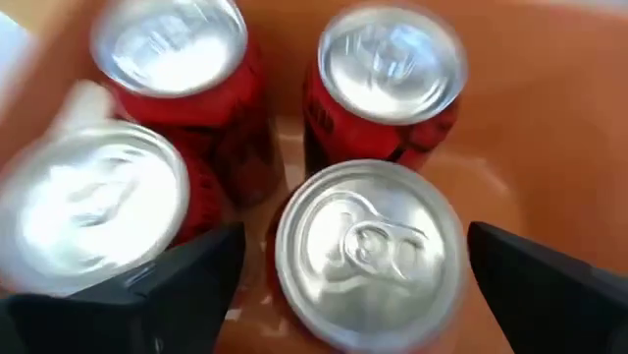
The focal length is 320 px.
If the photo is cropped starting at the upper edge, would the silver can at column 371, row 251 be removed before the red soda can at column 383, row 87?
no

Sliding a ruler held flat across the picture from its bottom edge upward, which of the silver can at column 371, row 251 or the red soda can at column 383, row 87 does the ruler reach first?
the silver can

